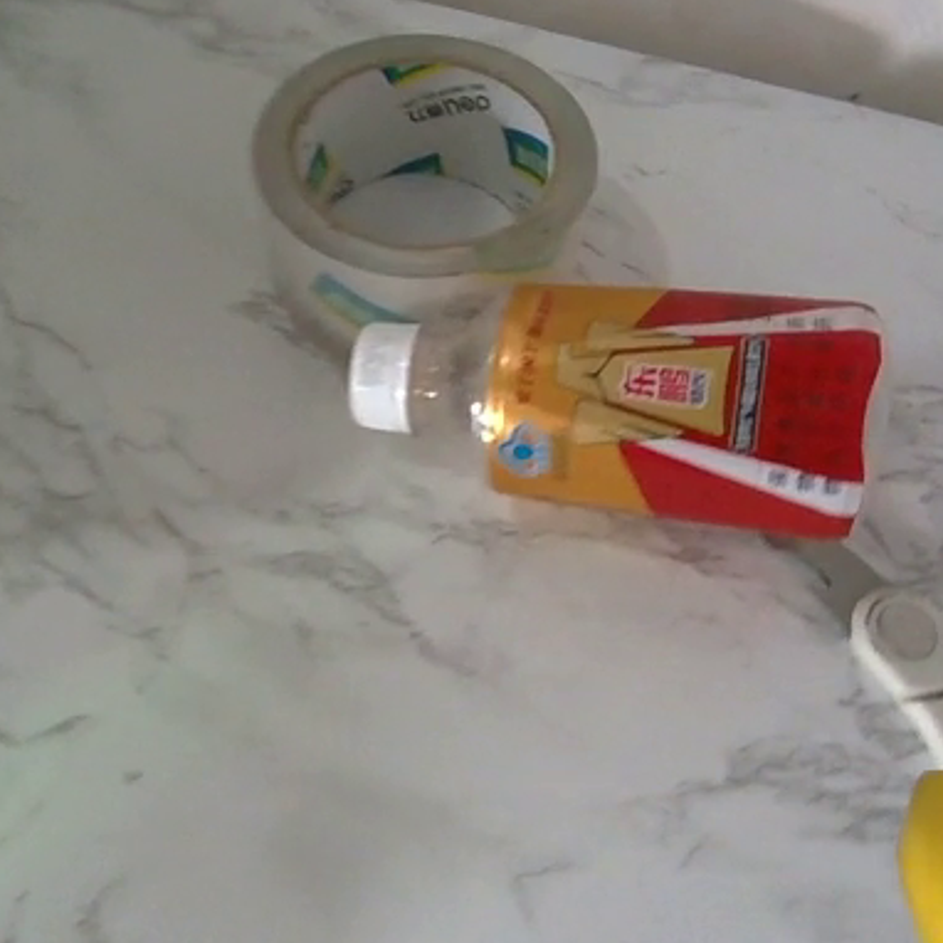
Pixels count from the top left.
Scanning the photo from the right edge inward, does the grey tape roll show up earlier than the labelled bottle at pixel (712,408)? no
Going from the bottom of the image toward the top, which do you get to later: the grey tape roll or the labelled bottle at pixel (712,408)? the grey tape roll
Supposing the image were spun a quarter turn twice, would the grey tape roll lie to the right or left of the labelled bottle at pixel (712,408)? right
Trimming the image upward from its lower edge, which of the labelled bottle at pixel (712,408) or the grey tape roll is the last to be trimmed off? the grey tape roll
